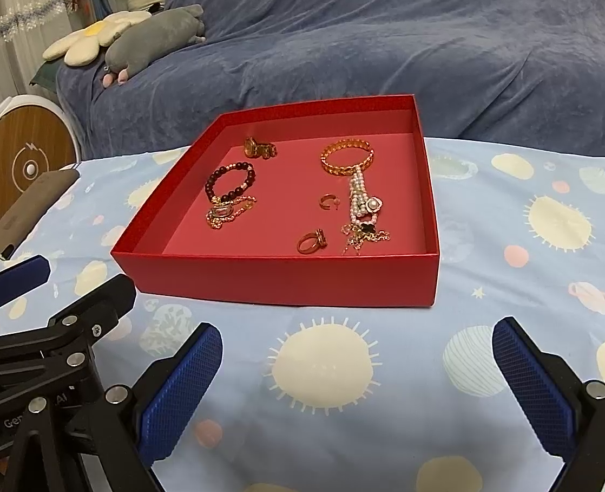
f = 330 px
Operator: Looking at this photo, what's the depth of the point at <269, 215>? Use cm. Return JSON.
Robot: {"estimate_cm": 30.3}
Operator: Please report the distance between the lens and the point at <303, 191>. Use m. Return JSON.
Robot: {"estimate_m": 0.318}
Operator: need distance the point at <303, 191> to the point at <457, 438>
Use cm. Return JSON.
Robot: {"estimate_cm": 24.8}
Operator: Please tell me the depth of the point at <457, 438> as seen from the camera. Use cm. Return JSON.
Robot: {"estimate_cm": 14.3}
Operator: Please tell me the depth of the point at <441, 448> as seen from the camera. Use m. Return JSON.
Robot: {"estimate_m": 0.141}
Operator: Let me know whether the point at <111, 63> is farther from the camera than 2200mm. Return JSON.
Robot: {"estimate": false}
